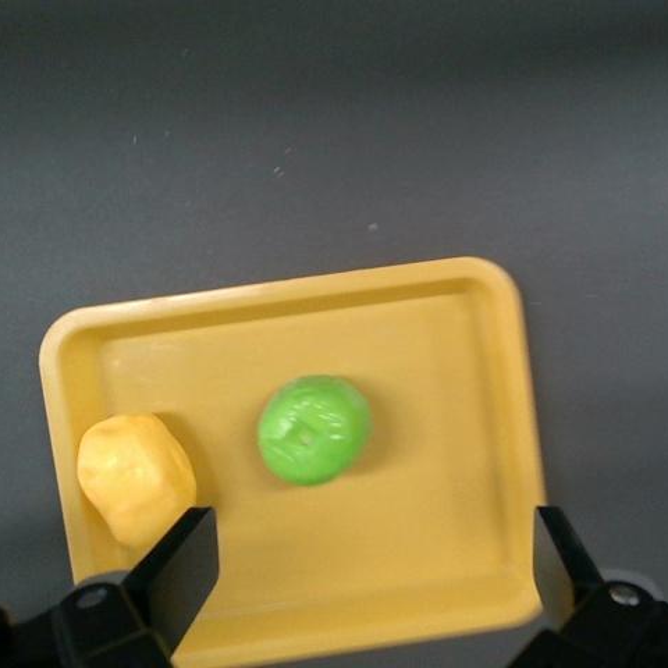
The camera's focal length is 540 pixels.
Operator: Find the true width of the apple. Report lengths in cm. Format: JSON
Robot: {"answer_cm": 7.4}
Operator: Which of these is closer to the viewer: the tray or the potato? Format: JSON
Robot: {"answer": "potato"}
